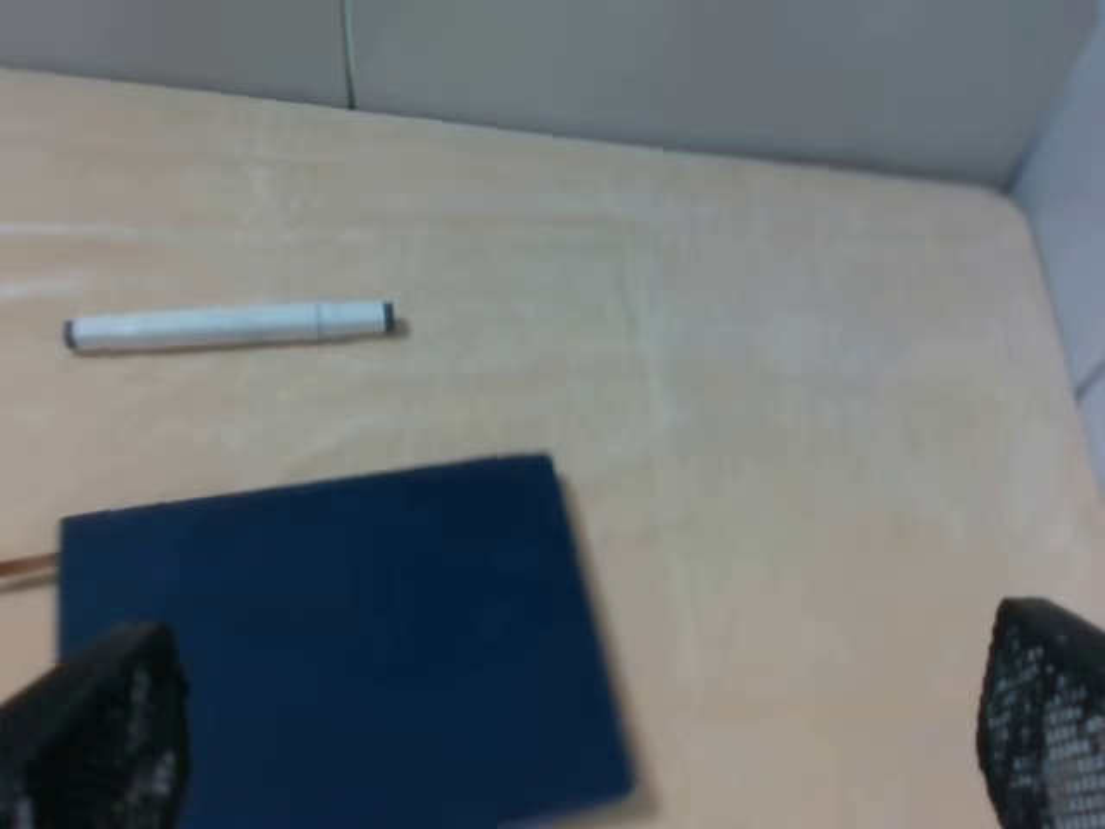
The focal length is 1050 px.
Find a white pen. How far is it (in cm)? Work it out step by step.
Position in the image: (301, 320)
Edge pixels: (64, 335), (393, 317)
Size in the image = sqrt((393 - 64)^2 + (335 - 317)^2) = 329 px
Real size: about 14.7 cm
Depth = focal length * real size / size in the image = 1050 * 14.7 / 329 = 46.9 cm
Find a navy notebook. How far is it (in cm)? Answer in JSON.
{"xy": [392, 655], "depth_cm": 41.6}
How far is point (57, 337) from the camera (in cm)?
49.1
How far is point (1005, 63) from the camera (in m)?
0.57
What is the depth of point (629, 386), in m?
0.52
